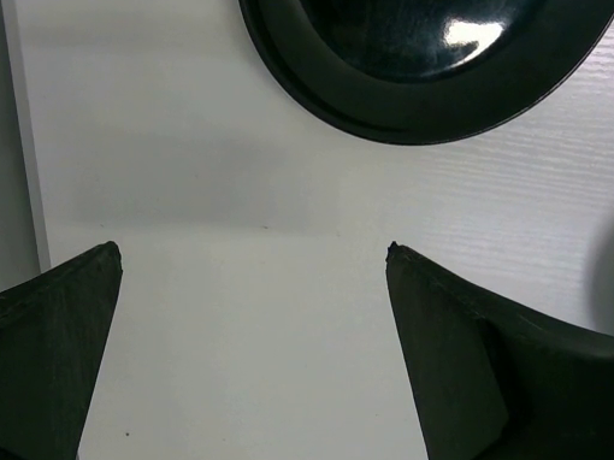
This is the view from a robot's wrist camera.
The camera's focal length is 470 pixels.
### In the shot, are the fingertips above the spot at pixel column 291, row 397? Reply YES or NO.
YES.

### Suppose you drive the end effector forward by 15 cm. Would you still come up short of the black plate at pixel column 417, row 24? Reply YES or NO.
NO

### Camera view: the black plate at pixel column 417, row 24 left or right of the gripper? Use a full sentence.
Horizontally, the black plate at pixel column 417, row 24 is offset from the gripper to the right.

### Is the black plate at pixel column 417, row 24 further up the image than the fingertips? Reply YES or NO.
YES.

